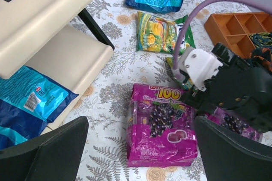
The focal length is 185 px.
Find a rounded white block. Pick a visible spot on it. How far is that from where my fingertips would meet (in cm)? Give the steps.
Where the fingertips would meet: at (142, 117), depth ≈ 14.9 cm
Rounded white block: at (198, 65), depth ≈ 29.6 cm
Ahead = object depth − fingertip depth = 29.6 − 14.9 = 14.7 cm
Right of the fingertips ≈ 8.9 cm
Down from the fingertips ≈ -6.6 cm
Straight-line distance = √(ahead² + right² + down²) = √(14.7² + 8.9² + (-6.6)²) = 18.4 cm
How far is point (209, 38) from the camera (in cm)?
58.7
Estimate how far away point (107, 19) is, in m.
0.524
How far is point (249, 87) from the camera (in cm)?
22.2
